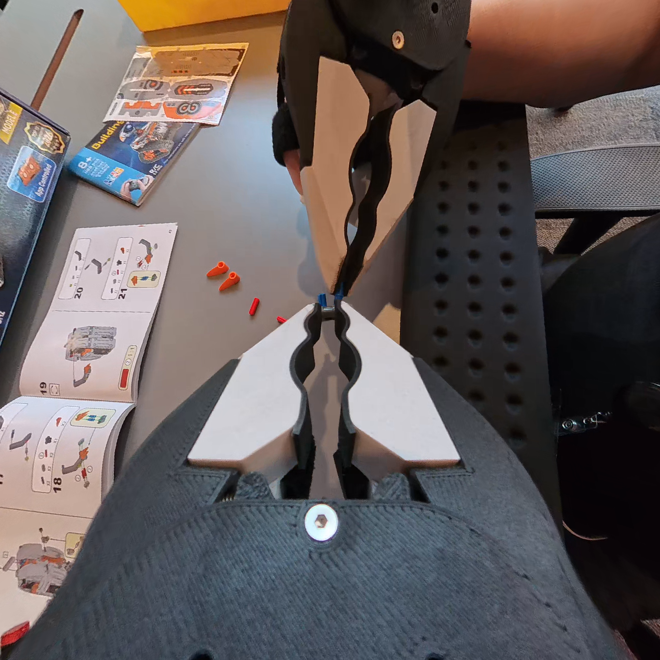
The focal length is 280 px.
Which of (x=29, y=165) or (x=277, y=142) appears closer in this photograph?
(x=277, y=142)

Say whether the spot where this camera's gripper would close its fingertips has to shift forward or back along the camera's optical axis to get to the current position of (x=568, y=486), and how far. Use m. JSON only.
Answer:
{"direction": "forward", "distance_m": 0.088}

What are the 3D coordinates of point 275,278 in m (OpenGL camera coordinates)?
(-0.051, 0.048, -0.259)

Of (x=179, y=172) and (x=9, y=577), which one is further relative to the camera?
(x=179, y=172)

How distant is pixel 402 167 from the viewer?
14.1 centimetres

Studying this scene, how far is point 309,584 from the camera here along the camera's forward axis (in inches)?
1.69

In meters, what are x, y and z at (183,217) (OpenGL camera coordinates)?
(-0.156, 0.119, -0.294)

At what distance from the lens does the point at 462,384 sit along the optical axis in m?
0.192

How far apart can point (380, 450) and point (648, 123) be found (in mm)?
1628

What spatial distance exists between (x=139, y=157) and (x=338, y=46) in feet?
1.042

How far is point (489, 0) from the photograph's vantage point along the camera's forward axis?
0.674 ft

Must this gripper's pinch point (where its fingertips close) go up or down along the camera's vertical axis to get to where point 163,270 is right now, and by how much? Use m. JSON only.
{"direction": "up", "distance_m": 0.045}

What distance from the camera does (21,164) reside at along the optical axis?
0.281 m

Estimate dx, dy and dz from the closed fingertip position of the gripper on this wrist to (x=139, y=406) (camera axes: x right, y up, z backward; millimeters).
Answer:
(-170, -82, -94)

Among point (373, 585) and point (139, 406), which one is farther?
point (139, 406)

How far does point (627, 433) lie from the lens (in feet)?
0.603

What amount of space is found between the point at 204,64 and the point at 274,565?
50.5cm

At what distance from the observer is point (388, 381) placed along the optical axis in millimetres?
86

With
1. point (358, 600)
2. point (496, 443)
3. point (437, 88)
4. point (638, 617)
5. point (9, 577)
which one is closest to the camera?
point (358, 600)

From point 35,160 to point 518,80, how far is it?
1.562 ft

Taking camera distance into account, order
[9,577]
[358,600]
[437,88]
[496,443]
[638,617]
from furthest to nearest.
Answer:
[638,617] > [9,577] > [437,88] > [496,443] > [358,600]

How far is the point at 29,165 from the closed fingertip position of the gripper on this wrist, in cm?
37.3

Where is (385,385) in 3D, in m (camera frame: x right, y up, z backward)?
(0.017, -0.017, -0.084)

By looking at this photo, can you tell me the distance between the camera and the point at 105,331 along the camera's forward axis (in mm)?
264

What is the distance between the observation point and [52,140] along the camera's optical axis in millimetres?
305

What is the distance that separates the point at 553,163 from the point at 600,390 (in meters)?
0.305

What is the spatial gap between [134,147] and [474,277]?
403 millimetres
